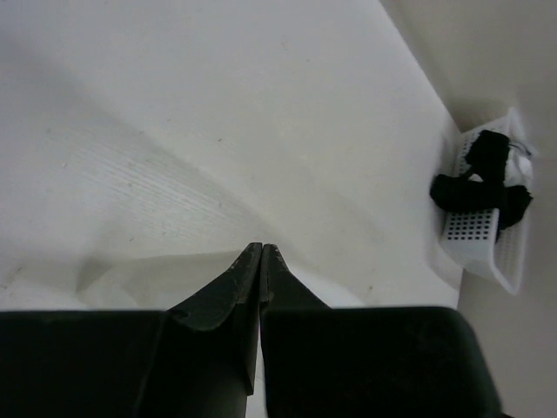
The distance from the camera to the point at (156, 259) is 296mm.
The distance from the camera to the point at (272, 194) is 386mm.
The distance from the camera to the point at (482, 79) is 647mm.
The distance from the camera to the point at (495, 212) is 608mm.
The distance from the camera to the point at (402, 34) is 589mm.
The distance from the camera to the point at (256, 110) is 369mm.
